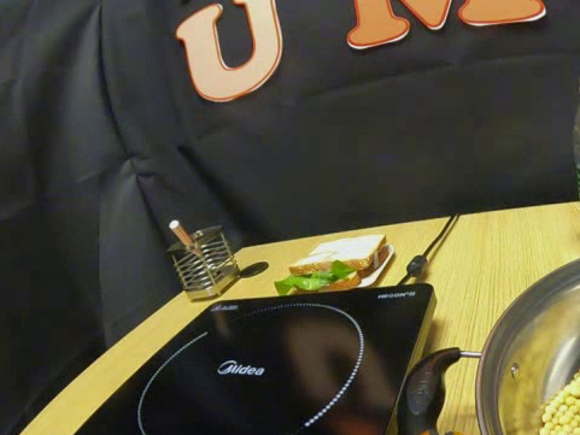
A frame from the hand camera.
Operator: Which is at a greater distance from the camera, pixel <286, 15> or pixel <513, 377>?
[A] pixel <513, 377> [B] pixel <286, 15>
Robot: [B] pixel <286, 15>
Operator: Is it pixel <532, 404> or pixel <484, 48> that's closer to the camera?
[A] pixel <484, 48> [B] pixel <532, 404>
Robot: [B] pixel <532, 404>
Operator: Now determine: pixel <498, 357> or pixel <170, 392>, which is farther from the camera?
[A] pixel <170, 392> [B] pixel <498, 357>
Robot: [A] pixel <170, 392>
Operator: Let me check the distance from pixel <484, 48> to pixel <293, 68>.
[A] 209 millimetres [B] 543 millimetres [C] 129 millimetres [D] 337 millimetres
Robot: [D] 337 millimetres
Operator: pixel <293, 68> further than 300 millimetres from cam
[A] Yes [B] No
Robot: [A] Yes
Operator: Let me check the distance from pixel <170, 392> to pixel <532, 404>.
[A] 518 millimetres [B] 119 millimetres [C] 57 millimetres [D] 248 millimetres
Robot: [D] 248 millimetres
